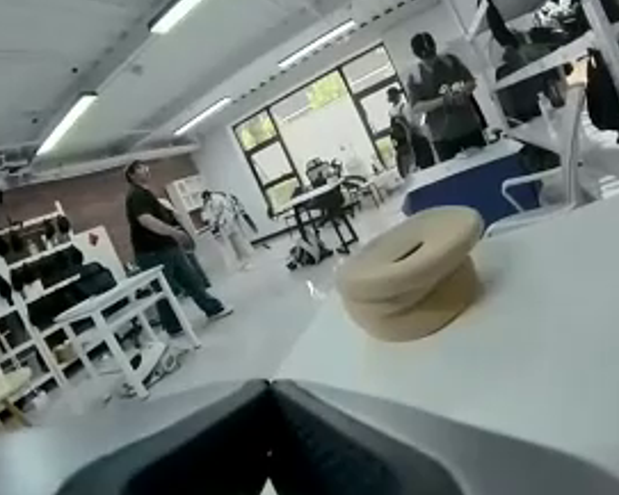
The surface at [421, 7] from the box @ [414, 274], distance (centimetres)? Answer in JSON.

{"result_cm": 539.1}

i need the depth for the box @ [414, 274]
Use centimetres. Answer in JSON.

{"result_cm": 37.1}

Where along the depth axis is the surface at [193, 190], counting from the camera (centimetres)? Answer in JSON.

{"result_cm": 473.9}

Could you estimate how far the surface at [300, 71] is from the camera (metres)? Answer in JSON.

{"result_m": 4.497}

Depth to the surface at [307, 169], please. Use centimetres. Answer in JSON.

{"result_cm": 489.2}

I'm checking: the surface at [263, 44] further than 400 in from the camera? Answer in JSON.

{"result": false}

